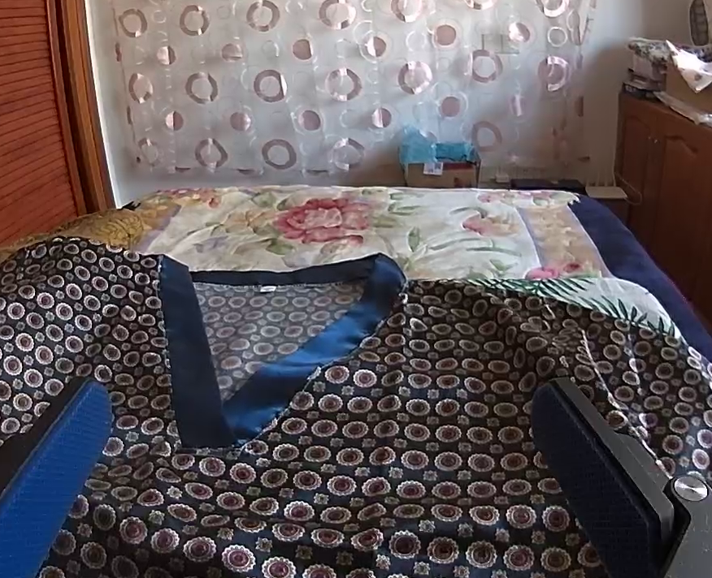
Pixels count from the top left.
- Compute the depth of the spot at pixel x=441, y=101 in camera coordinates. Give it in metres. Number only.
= 2.036
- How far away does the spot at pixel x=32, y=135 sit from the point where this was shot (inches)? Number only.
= 44.7
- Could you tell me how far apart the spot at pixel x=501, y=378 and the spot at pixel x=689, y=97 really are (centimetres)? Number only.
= 169.1
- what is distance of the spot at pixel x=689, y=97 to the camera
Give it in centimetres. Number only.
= 141.4
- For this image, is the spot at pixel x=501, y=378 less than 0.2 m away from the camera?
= Nope.
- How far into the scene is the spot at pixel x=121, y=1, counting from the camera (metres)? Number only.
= 1.922
